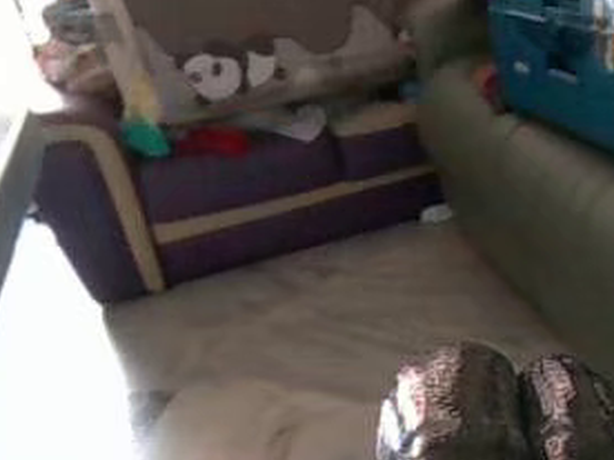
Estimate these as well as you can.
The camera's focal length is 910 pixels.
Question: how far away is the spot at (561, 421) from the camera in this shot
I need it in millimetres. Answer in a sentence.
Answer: Seen from the camera, the spot at (561, 421) lies at a depth of 75 millimeters.

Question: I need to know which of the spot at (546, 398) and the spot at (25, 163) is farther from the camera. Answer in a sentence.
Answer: As for the spot at (546, 398) and the spot at (25, 163), the farther away is the spot at (25, 163).

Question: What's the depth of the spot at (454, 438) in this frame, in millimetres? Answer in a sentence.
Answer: As far as I can tell, the spot at (454, 438) is 74 millimeters from the camera.

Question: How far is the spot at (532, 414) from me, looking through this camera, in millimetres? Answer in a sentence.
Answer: Relative to the camera, the spot at (532, 414) sits at a depth of 80 millimeters.

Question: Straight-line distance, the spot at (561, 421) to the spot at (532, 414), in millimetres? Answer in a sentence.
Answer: Taking depth into account, the spot at (561, 421) and the spot at (532, 414) are 5 millimeters apart.

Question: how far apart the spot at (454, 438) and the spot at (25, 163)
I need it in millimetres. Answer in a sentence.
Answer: Measured point to point, the spot at (454, 438) and the spot at (25, 163) are 700 millimeters apart.

